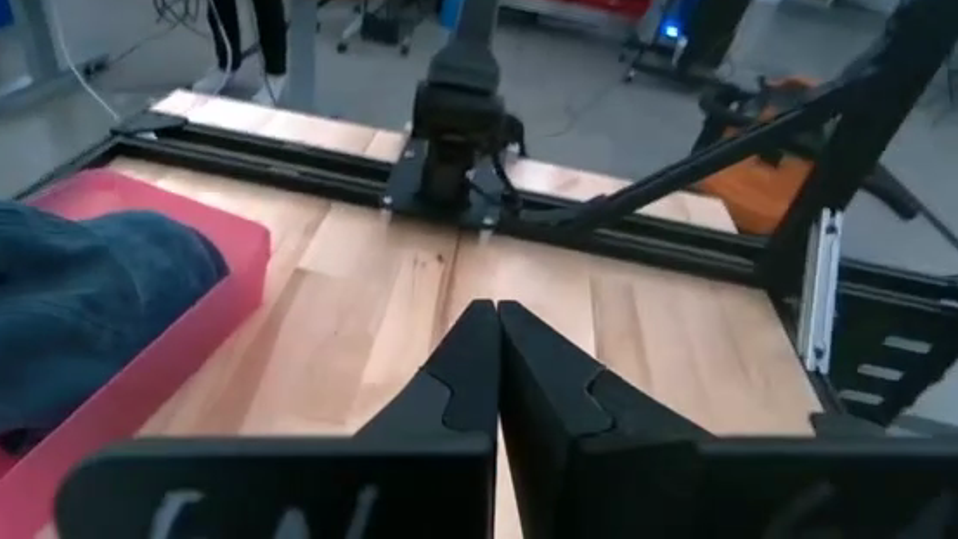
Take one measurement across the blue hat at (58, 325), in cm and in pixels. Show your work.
True span ≈ 12.8 cm
Endpoints: (58, 217), (58, 423)
Span in pixels = 423 - 217 = 206 px
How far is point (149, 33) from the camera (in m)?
3.143
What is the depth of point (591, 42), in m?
4.651
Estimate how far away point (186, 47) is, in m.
3.178
